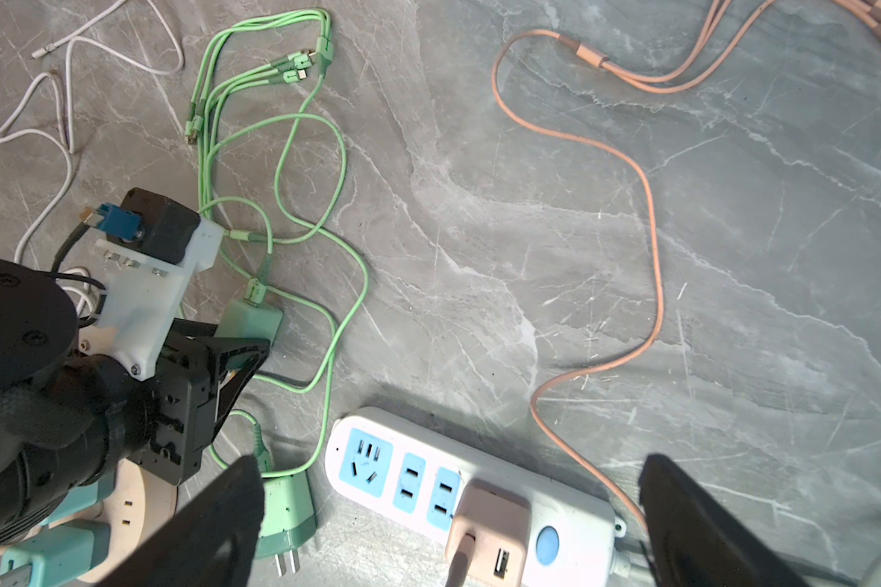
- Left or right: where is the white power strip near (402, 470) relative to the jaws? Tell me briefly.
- Left, I think.
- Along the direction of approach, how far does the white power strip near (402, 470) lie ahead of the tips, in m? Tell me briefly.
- Approx. 0.117m.
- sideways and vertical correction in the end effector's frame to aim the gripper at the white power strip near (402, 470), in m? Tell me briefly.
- The gripper should go 0.035m to the left and 0.158m down.
